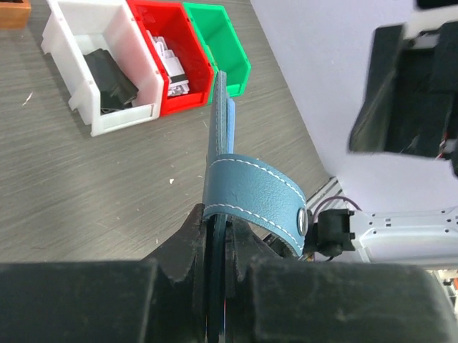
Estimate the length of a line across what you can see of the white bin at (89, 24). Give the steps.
True size ≈ 13.0 cm
Edges: (62, 78), (143, 39)
Size in pixels = √((143 - 62)² + (78 - 39)²) = 90 px
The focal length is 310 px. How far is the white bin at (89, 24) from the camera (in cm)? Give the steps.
Depth = focal length · true size / size in pixels = 310 · 13.0 / 90 = 44.8 cm
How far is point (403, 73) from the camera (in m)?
0.244
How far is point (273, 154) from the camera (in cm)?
75.2
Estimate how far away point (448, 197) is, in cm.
75.3
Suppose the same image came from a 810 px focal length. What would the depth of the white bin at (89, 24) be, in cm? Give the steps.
Depth = focal length · true size / size in pixels = 810 · 13.0 / 90 = 117.0 cm
